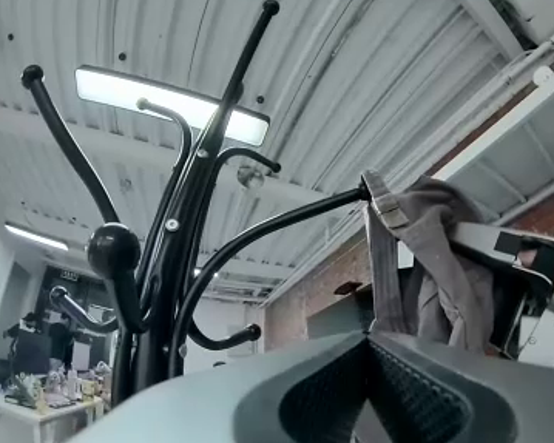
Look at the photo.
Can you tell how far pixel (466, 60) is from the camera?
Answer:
around 106.5 cm
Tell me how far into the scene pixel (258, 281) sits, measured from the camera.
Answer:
around 453.8 cm
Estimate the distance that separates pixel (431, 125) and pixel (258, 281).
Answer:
around 391.1 cm
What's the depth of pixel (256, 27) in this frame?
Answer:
around 25.6 cm
